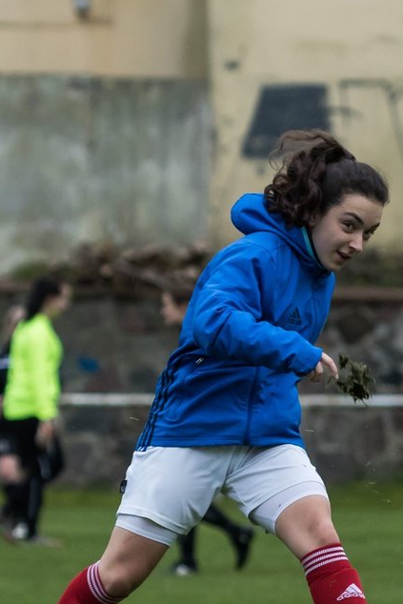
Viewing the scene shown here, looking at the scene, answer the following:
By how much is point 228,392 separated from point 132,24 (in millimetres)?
41565

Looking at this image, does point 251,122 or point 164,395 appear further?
point 251,122

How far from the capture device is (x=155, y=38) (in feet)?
176

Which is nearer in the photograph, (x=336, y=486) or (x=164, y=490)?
(x=164, y=490)

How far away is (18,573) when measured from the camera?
29.1 meters

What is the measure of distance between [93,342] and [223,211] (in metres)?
2.66

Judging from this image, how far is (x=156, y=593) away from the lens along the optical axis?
2678 cm

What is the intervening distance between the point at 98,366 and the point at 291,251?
113 feet

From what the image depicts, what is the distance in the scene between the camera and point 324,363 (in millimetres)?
12740

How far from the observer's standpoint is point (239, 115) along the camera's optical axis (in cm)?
4924

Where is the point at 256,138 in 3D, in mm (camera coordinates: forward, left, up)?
(49231, -640, 1891)

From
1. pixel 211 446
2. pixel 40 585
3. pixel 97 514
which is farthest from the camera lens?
pixel 97 514

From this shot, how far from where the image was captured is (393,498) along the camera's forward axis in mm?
45522

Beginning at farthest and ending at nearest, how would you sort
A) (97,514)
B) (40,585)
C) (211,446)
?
(97,514) → (40,585) → (211,446)

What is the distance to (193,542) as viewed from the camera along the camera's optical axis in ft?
99.4

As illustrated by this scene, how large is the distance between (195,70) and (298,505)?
38866 mm

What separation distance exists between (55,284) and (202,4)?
735 inches

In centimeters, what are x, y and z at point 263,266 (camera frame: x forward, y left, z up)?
(1317, -19, 11)

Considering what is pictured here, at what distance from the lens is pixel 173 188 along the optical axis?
49505 millimetres

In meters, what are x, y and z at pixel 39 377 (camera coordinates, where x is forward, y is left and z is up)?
(33.66, 1.28, -0.60)

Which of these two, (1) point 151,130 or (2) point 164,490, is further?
(1) point 151,130

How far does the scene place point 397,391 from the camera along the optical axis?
47.4m

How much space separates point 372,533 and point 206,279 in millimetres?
23916
